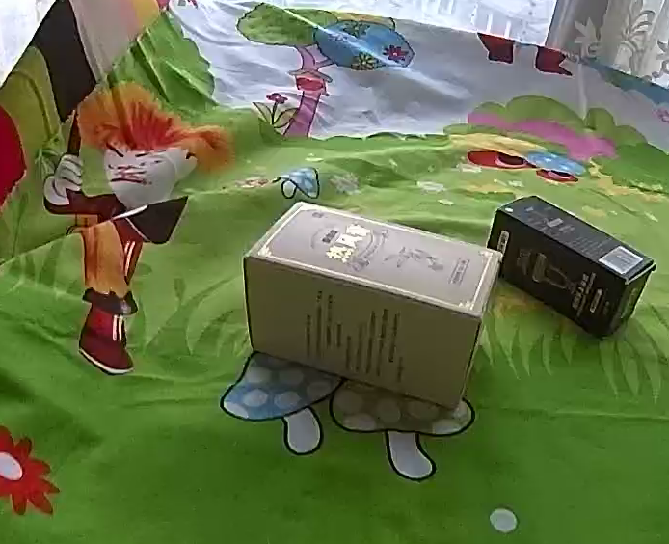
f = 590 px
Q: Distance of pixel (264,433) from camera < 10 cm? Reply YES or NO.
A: NO
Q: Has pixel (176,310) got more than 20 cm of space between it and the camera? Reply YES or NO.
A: YES
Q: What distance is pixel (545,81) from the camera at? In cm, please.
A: Around 58.5 cm.
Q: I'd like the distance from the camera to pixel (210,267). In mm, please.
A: Estimated at 314 mm.
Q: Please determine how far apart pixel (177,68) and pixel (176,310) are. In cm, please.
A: 25.5 cm or so.
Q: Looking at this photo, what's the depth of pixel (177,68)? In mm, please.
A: Looks like 455 mm.
